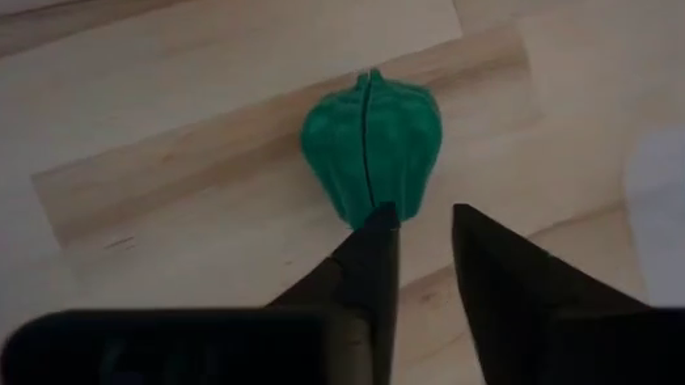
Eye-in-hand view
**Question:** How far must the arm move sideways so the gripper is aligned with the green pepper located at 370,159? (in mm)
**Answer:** left by 16 mm

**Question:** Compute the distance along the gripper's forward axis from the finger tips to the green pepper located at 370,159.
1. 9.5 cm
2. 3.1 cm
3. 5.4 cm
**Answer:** 2.

